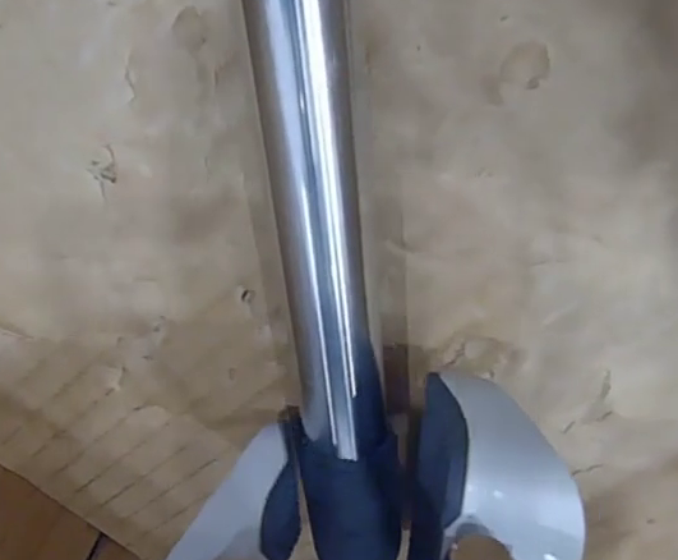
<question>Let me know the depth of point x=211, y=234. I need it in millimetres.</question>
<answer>Around 108 mm.</answer>
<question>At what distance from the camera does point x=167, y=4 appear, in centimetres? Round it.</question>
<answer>It's 9 cm away.</answer>
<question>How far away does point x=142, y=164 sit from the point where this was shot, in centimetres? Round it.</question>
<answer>The camera is 10 cm from point x=142, y=164.</answer>
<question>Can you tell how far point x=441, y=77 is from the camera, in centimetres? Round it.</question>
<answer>Estimated at 9 cm.</answer>
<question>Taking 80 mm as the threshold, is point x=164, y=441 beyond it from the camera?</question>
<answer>Yes</answer>
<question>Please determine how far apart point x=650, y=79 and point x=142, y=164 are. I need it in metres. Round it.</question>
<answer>Looks like 0.08 m.</answer>
